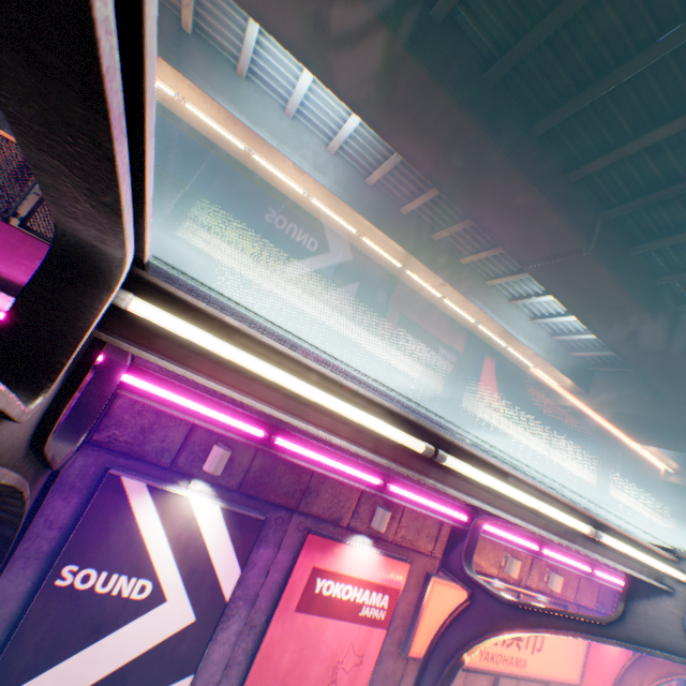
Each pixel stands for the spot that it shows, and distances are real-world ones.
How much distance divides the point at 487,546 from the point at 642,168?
10410 mm

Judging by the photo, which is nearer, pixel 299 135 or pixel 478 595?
pixel 478 595

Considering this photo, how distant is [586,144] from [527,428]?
1924 cm

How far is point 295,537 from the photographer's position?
254 inches

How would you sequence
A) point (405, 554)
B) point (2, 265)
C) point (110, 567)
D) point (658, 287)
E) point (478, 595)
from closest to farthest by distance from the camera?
1. point (2, 265)
2. point (110, 567)
3. point (478, 595)
4. point (405, 554)
5. point (658, 287)

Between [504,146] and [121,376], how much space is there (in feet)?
30.7

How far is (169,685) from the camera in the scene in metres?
5.34

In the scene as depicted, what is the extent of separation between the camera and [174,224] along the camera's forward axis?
24.4m

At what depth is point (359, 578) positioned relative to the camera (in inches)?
271

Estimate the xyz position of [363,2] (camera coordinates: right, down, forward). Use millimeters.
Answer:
(402, -6550, 6602)

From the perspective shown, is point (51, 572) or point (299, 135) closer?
point (51, 572)

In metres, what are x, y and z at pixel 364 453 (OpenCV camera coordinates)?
(0.16, 0.79, 2.44)

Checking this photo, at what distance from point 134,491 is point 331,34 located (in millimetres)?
9534

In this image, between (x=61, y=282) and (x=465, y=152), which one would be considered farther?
(x=465, y=152)

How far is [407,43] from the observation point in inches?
278

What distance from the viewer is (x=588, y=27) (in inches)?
267

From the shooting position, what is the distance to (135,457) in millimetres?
5348

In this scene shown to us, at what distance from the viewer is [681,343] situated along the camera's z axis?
12227 millimetres

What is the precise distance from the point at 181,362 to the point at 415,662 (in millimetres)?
9313

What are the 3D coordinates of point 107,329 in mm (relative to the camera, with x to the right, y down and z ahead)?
(-1302, -74, 1897)

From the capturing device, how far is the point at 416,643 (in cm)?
728

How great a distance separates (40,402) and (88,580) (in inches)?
207

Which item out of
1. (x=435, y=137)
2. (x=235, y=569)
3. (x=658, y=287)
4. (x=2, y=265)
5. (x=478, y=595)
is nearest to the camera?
(x=2, y=265)
